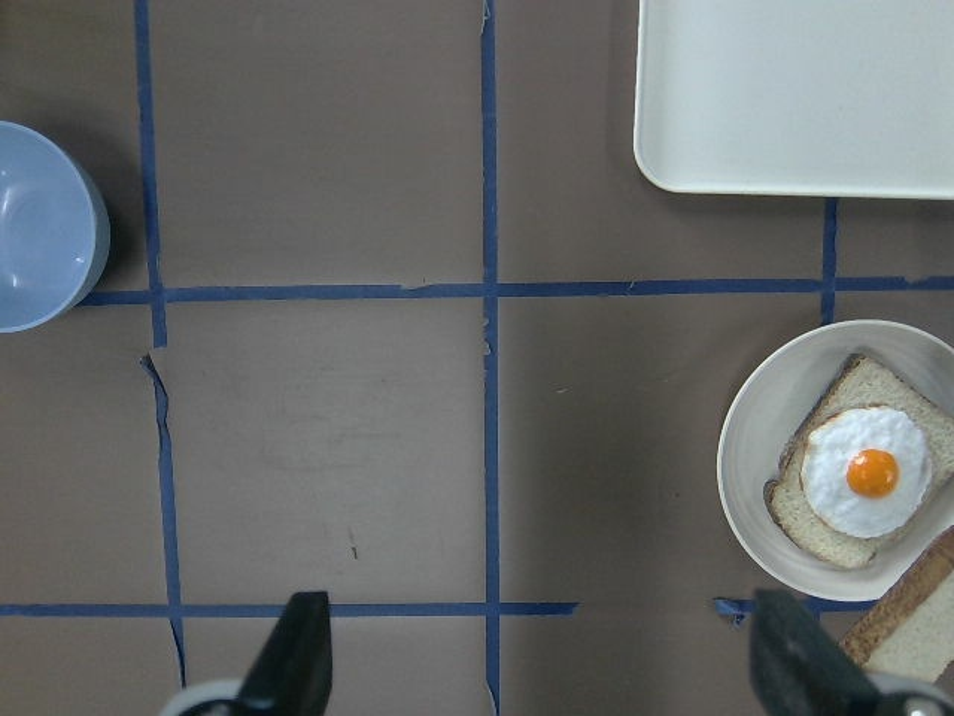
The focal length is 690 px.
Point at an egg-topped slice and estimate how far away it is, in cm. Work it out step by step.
Location: (866, 466)
Opposite edges: (859, 409), (873, 535)
Span in the image = √((873 - 859)² + (535 - 409)²) = 127 px
Actual span ≈ 9.1 cm
Depth = focal length · actual span / span in the image = 690 · 9.1 / 127 = 49.4 cm
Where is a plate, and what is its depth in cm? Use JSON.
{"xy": [772, 402], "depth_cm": 49.3}
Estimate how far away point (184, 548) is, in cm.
51.7
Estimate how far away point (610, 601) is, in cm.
51.7
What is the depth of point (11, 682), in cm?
52.9
